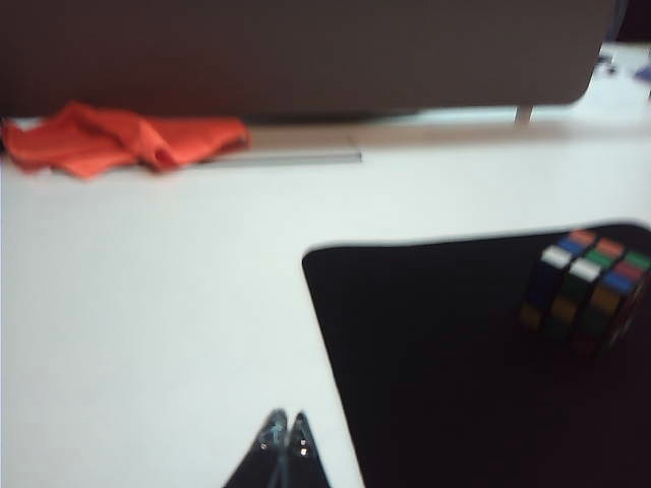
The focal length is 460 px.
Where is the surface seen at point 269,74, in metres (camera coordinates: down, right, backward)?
(-0.237, -0.091, -0.644)

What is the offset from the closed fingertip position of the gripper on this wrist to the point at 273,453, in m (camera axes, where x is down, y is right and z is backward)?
(-0.001, -0.002, 0.013)

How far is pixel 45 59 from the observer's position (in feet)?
1.90

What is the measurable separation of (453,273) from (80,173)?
42.2 centimetres

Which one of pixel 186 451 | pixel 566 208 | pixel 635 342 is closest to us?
pixel 186 451

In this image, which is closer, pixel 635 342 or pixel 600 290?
pixel 600 290

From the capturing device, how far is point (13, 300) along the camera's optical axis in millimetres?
344

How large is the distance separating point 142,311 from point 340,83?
462mm

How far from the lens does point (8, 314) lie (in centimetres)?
33.1

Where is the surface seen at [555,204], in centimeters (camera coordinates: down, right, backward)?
(-4.5, 24.7, -51.7)

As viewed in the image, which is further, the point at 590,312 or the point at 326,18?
the point at 326,18

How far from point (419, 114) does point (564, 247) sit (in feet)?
1.72

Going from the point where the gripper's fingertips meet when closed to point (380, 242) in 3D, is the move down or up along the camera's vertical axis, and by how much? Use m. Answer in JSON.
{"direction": "up", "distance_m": 0.041}

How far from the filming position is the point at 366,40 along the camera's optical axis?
64.3cm

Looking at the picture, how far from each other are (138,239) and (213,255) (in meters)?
0.07

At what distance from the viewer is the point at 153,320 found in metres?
0.33

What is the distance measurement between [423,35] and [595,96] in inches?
20.12

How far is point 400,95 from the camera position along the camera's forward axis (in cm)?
70.1

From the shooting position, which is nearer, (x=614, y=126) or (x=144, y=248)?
(x=144, y=248)

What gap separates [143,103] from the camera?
63.3cm

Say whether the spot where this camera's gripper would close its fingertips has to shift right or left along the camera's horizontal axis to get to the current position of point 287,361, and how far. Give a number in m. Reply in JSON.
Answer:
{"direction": "left", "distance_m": 0.022}

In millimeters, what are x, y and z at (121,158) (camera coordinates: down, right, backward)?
(-105, -256, -559)

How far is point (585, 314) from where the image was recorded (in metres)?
0.30

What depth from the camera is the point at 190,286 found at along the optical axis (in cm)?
36.8

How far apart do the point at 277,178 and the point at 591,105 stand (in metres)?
0.68

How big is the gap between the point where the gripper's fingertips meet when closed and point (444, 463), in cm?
18.2

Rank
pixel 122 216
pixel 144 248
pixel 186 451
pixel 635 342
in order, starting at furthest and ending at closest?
pixel 122 216 → pixel 144 248 → pixel 635 342 → pixel 186 451
